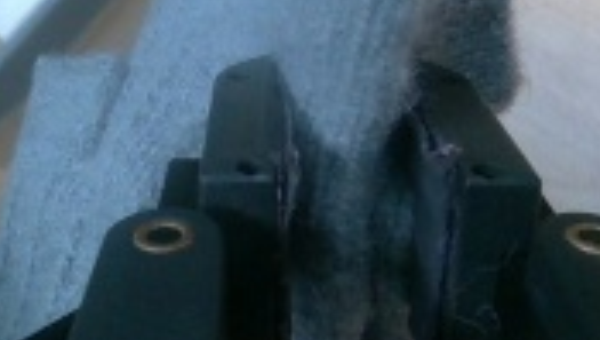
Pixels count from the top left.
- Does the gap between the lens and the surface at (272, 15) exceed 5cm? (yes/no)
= Yes
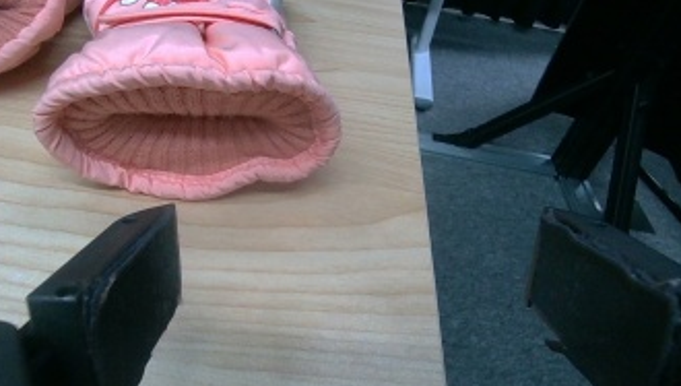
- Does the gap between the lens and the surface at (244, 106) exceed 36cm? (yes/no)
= No
